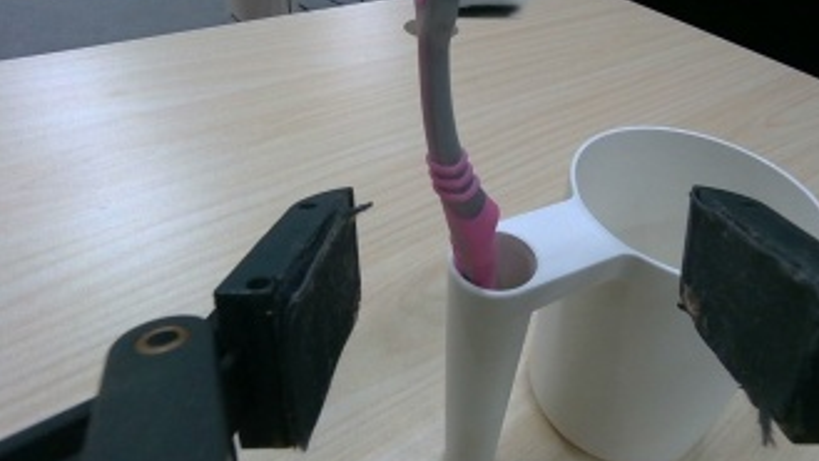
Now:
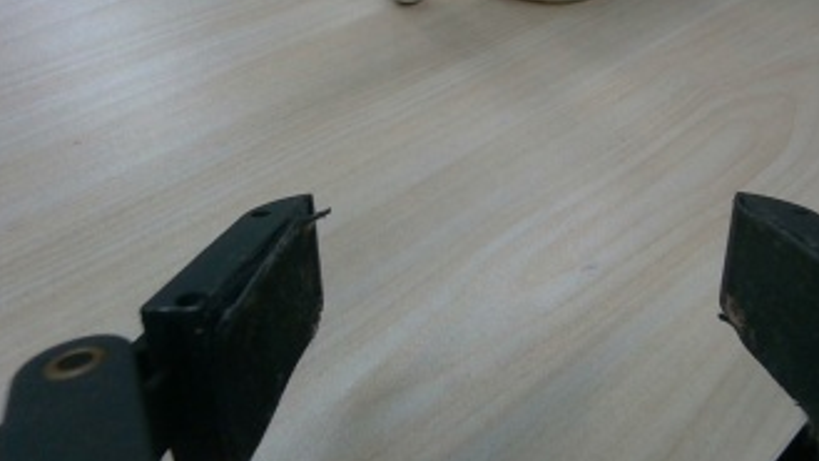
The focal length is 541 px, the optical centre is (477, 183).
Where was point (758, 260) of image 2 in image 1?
on the gripper
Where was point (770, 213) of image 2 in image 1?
on the gripper
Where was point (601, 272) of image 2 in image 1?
out of view
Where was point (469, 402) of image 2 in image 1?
out of view
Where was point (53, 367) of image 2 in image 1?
on the gripper
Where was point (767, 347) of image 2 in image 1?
on the gripper
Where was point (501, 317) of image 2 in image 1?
out of view
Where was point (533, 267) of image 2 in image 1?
out of view
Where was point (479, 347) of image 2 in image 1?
out of view
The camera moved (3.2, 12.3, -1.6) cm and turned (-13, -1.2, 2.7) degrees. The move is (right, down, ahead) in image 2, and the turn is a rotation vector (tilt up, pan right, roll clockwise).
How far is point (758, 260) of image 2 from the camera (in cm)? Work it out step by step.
Same point in image 1: it moves with the camera, so can't triangulate
Depth ≈ 8.4 cm
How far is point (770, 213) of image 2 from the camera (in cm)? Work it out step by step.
Same point in image 1: it moves with the camera, so can't triangulate
Depth ≈ 8.4 cm
